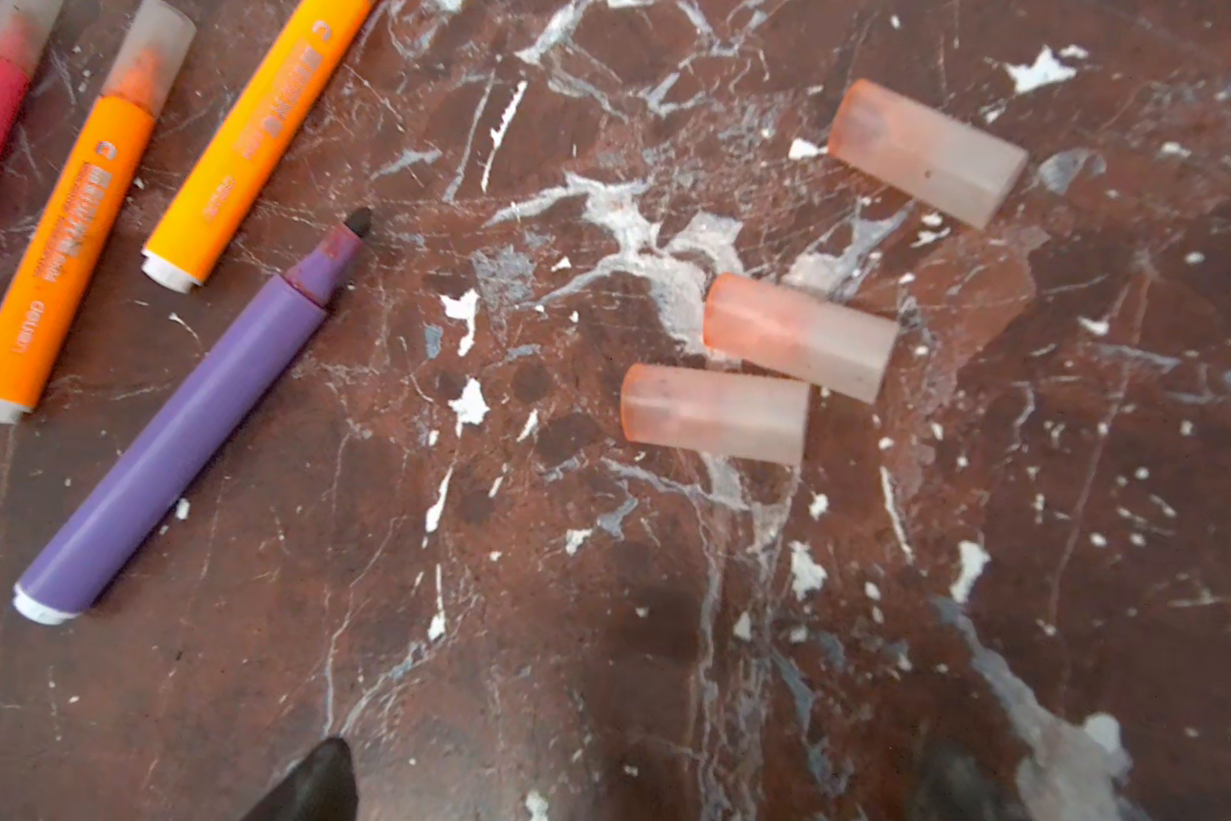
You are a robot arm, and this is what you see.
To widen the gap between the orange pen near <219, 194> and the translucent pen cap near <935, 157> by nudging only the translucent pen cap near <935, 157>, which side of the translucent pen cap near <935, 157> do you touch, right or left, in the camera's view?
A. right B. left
B.
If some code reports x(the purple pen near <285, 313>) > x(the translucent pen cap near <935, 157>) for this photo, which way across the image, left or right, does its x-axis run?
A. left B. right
A.
